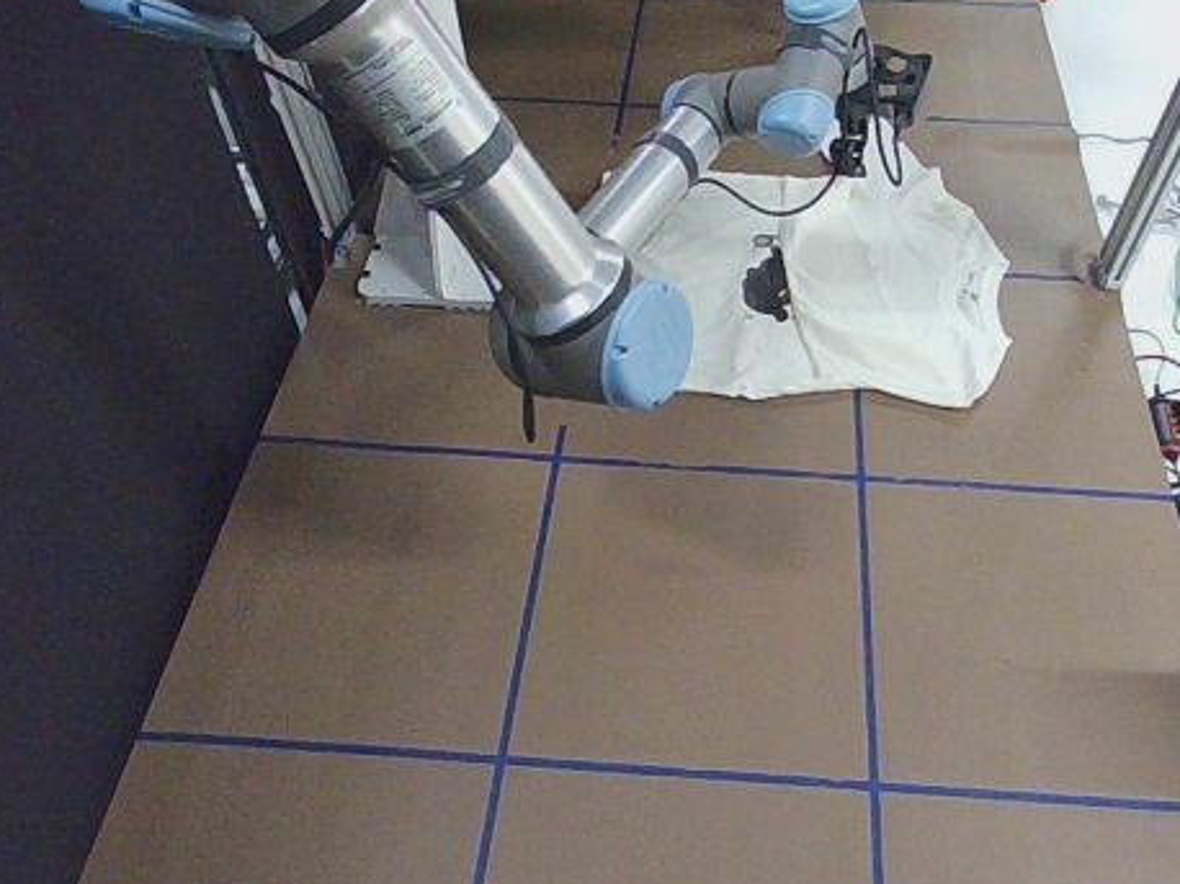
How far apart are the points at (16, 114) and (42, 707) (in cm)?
55.6
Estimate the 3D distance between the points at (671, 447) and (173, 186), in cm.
65.8
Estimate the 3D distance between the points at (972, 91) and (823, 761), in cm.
132.0
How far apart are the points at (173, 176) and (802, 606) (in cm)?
87.6
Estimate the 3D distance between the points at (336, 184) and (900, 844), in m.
1.156
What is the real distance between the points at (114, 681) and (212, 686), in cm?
10.5
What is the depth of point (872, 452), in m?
1.264
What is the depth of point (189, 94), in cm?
110.2
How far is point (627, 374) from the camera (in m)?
0.796
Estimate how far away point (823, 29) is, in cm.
98.8
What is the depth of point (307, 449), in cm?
125.9
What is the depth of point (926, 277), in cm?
147.1
